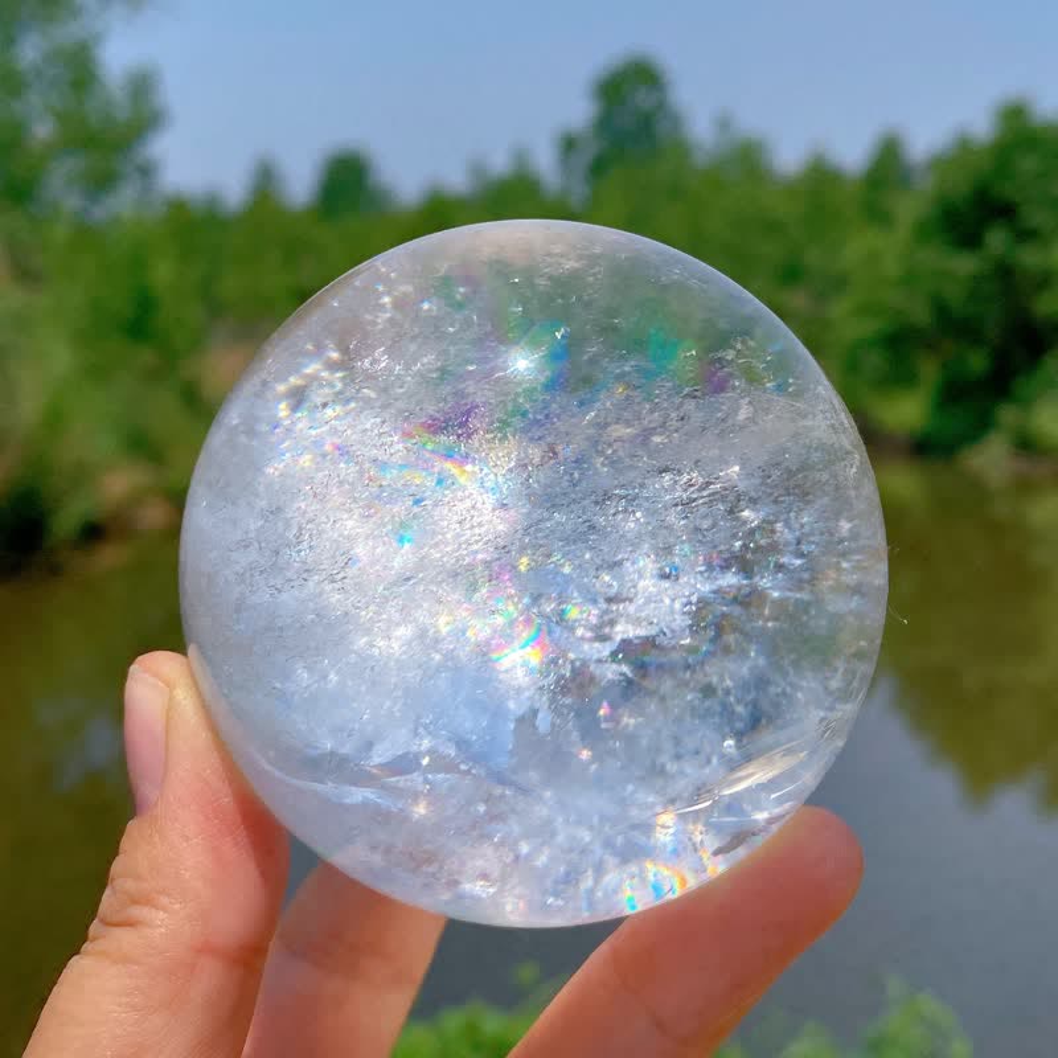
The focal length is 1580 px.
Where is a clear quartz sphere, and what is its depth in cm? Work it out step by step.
Position in the image: (534, 570)
Edge pixels: (471, 226), (598, 914)
Size in the image = √((598 - 471)² + (914 - 226)²) = 700 px
True size ≈ 7.0 cm
Depth = focal length × true size / size in the image = 1580 × 7.0 / 700 = 15.8 cm
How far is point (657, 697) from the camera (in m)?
0.155
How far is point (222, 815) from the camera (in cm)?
17.1
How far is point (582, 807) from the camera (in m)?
0.155
